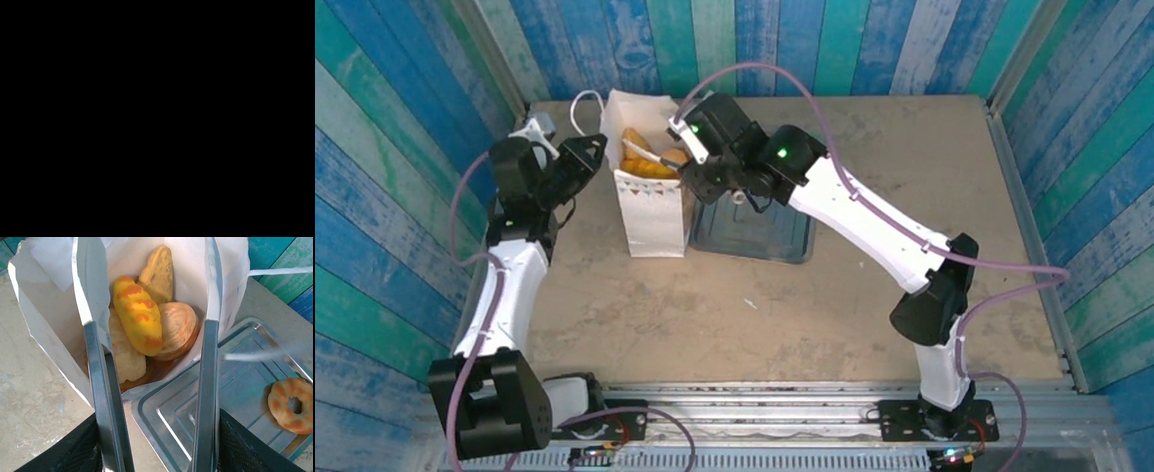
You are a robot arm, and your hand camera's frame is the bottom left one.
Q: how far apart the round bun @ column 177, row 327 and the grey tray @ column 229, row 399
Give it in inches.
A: 8 inches
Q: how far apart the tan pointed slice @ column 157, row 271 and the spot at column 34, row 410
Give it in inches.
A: 13 inches
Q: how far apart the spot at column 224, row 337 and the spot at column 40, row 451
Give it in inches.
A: 16 inches
